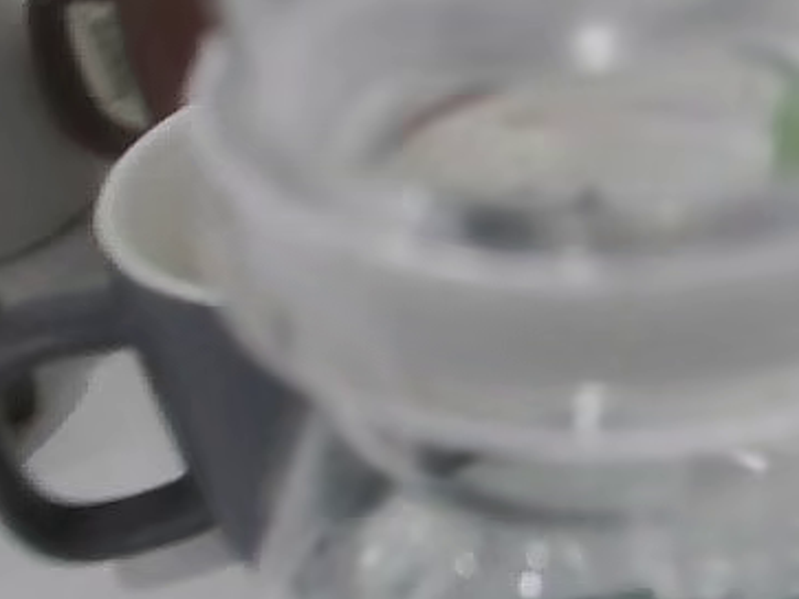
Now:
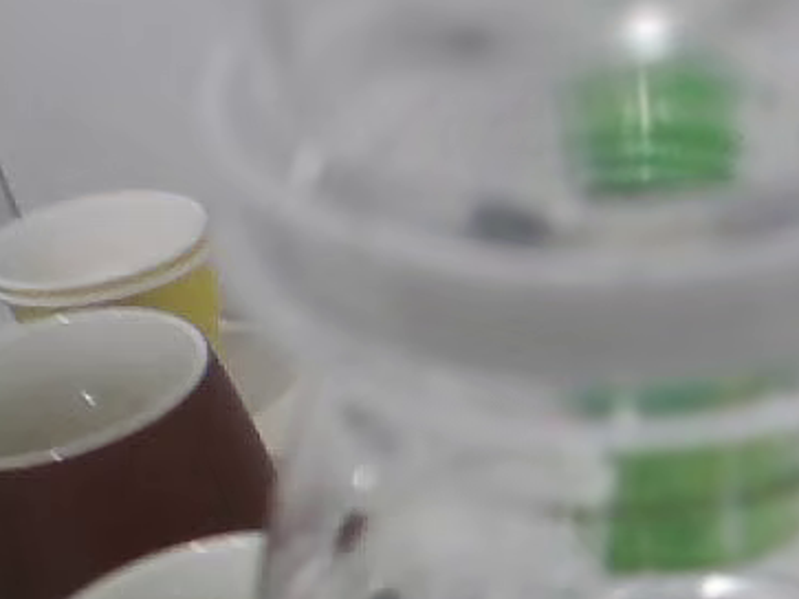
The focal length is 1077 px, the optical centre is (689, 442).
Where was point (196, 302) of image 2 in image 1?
out of view
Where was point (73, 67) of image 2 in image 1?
out of view
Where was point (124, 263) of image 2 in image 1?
out of view
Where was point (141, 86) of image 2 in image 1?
out of view
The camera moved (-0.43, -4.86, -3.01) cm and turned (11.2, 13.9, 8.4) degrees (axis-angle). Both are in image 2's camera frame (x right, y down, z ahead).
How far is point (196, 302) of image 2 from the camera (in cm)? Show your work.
Match in image 1: out of view, so can't triangulate
Depth ≈ 38.5 cm
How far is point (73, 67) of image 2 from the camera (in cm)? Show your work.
Match in image 1: out of view, so can't triangulate
Depth ≈ 44.2 cm
